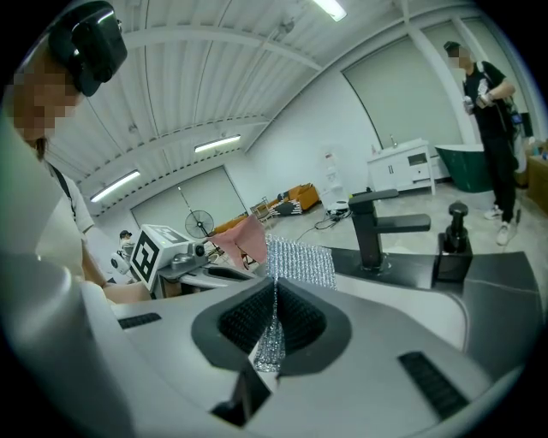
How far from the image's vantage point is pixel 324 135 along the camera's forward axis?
7.964ft

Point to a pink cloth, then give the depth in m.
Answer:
[247,239], 1.396 m

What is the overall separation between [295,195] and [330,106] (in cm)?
216.0

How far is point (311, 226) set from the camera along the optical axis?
2409 millimetres

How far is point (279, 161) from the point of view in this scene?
3.719 metres

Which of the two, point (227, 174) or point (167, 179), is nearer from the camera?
point (167, 179)

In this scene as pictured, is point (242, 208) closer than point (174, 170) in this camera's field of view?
No

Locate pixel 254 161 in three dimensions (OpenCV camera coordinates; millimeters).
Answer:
(-739, -2077, 4555)

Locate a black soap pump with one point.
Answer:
[451, 243]

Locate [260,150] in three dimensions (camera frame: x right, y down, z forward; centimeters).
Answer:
(-47.0, -223.2, 407.3)

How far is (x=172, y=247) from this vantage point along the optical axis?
0.451 feet

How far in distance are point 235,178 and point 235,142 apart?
49.70 inches

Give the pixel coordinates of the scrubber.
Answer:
(298, 262)

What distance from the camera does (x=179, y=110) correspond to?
1.425 m

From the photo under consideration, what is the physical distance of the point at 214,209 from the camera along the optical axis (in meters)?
4.220

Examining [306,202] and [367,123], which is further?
[306,202]

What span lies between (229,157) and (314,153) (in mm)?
3093

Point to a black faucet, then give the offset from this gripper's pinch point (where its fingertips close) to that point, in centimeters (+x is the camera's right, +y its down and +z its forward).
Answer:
[377, 225], offset (20.6, -3.7, 10.7)

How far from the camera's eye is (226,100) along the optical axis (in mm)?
1790

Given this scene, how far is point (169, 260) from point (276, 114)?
3.682 metres

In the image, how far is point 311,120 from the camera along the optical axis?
2.431m
